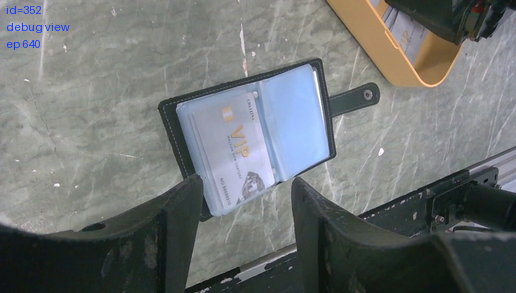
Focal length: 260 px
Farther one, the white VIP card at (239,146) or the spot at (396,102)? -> the spot at (396,102)
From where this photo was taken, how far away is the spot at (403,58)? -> 251 mm
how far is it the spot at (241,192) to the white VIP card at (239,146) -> 39 mm
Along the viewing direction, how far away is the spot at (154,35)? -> 187 mm
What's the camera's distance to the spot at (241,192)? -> 223 mm
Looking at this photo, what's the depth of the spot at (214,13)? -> 204 mm
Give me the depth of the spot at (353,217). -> 88 mm
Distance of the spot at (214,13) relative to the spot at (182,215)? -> 163 mm
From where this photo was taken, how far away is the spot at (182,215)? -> 107 mm
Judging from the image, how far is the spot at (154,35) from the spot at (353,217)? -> 178 mm
